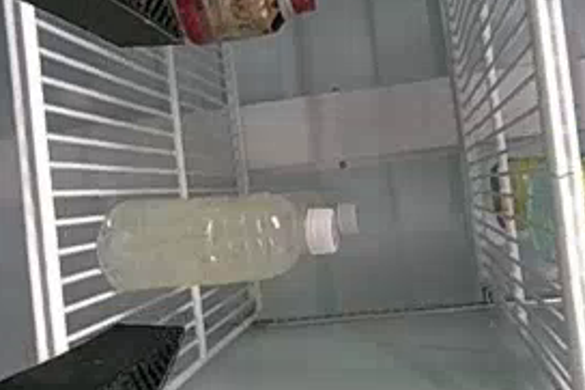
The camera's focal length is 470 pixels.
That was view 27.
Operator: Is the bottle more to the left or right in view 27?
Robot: left
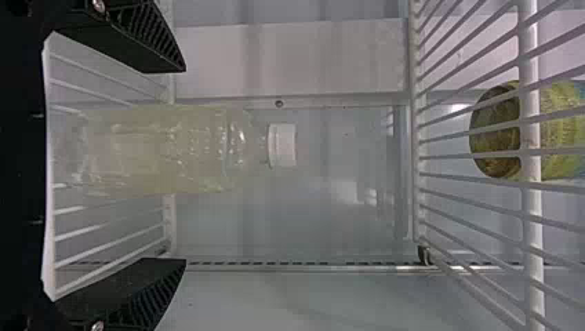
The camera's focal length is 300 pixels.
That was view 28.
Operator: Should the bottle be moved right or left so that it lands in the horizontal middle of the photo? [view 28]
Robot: right
